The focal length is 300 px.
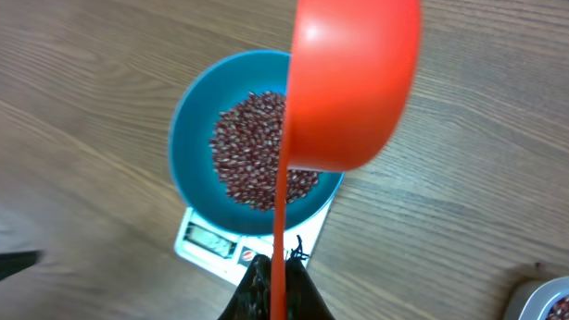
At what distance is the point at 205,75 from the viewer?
277 millimetres

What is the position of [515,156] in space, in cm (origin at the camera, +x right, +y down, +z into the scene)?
(24.1, -0.3, 31.1)

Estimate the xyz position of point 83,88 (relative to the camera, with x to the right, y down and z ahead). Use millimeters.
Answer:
(-291, -104, 433)

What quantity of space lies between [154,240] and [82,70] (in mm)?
274

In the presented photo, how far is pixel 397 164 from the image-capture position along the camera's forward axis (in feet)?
1.094

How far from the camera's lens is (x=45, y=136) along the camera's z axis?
43.6cm

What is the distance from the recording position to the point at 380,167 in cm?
33.7

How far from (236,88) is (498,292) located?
1.102 ft

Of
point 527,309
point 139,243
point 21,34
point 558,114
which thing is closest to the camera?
point 527,309

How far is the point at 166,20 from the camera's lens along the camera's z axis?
16.48 inches

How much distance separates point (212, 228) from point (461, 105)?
31.0cm

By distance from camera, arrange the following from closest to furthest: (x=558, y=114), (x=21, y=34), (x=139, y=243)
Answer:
(x=558, y=114)
(x=139, y=243)
(x=21, y=34)

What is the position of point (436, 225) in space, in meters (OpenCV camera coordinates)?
(0.162, 0.070, 0.318)

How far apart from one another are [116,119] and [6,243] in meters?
0.241

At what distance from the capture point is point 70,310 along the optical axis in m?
0.393

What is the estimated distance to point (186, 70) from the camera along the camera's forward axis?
1.320ft

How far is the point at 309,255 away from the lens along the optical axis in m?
0.325

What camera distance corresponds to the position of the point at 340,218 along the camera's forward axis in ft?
1.112

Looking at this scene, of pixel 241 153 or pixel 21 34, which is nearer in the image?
pixel 241 153

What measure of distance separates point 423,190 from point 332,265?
0.428 ft

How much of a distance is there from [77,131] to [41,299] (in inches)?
9.21

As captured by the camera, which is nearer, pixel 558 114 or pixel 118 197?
pixel 558 114

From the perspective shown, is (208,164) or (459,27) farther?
(459,27)
